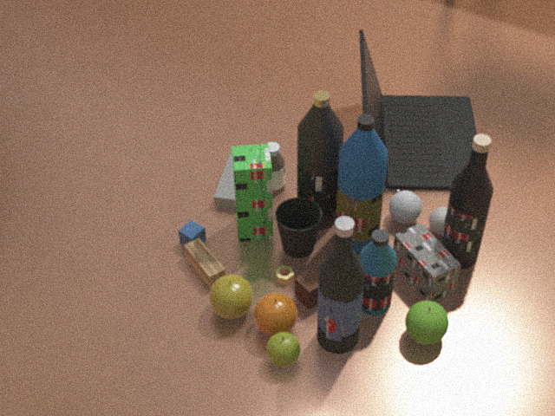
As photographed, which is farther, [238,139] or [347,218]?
[238,139]

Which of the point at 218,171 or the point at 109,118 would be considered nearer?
the point at 218,171

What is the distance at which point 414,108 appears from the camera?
196.9 cm

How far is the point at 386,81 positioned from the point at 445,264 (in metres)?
0.668

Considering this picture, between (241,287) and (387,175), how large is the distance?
45.4 centimetres

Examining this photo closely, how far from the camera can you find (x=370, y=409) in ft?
4.677

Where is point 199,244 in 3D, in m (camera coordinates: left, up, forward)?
(0.152, -0.072, 1.647)

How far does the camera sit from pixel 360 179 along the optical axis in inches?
60.00

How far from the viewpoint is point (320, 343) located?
1.513 metres

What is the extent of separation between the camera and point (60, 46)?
2.190m

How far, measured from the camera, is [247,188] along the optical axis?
159.2 cm

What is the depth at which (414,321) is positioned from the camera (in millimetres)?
1479

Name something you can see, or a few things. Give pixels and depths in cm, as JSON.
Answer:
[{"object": "laptop", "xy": [418, 132], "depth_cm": 191.1}, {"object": "cube", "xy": [192, 232], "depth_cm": 166.6}]

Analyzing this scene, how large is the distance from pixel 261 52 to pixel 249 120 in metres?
0.272

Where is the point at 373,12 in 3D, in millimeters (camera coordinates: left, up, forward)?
(-260, 531, 2281)

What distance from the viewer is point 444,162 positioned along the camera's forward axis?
6.032 feet

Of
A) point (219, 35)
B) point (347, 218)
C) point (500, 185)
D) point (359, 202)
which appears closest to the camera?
point (347, 218)

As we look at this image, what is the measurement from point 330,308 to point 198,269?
1.080 ft
